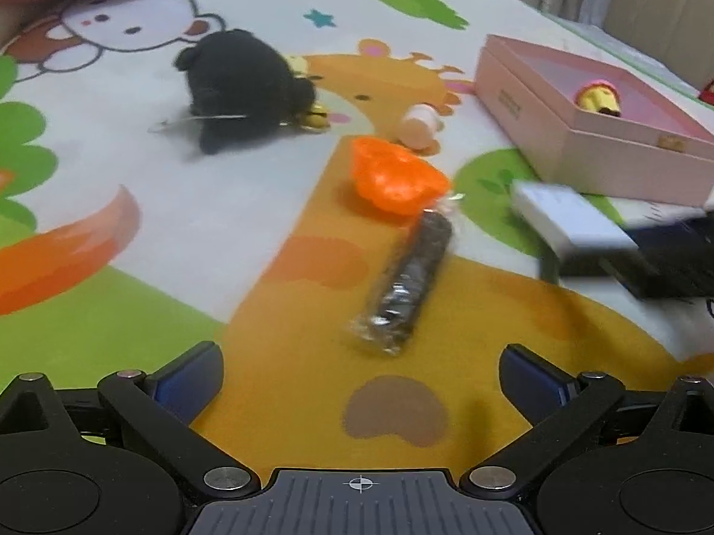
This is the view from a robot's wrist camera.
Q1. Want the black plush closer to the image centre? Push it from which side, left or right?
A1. Left

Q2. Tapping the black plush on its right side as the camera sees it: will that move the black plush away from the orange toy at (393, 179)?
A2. Yes

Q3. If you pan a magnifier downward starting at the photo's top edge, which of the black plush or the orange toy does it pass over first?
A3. The black plush

